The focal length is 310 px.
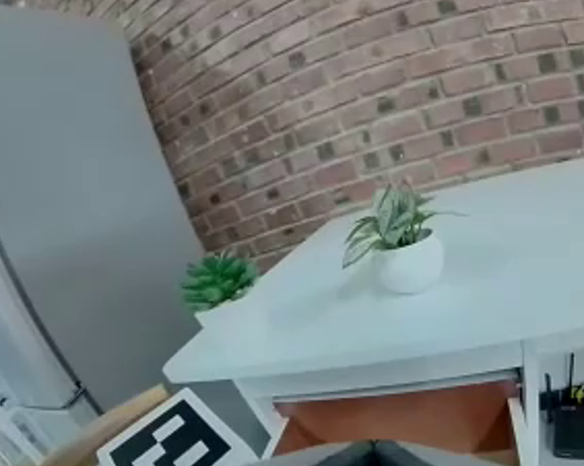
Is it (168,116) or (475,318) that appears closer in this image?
(475,318)

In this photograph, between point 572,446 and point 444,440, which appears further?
point 572,446

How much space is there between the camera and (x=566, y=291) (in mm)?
153

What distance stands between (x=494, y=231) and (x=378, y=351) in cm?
22.3

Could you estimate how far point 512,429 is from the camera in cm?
20.9

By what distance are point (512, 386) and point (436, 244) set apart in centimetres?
17.7

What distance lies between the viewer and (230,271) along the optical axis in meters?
0.268

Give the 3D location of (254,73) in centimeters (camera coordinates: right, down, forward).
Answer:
(-10.8, -41.7, 81.7)

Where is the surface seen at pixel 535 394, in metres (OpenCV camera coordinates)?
(0.224, 0.148, 0.208)

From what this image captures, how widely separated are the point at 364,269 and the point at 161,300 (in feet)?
2.013

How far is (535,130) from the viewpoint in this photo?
57.4 centimetres

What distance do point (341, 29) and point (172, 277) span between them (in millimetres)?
743

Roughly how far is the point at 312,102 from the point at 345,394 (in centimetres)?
68.5

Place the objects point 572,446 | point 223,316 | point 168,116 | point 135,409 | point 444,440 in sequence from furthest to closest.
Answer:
point 168,116 → point 572,446 → point 135,409 → point 444,440 → point 223,316

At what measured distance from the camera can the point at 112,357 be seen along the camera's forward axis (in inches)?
24.66

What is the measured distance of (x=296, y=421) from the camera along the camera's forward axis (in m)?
0.372

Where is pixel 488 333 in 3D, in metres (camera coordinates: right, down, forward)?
(0.119, 0.060, 0.160)

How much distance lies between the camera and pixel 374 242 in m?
0.239

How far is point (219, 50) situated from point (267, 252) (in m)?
0.583

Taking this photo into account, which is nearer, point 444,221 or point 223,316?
point 223,316

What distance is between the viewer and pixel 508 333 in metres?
0.153

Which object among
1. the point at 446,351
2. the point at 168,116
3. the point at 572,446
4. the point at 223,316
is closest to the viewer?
the point at 446,351

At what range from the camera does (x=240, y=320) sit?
263 millimetres
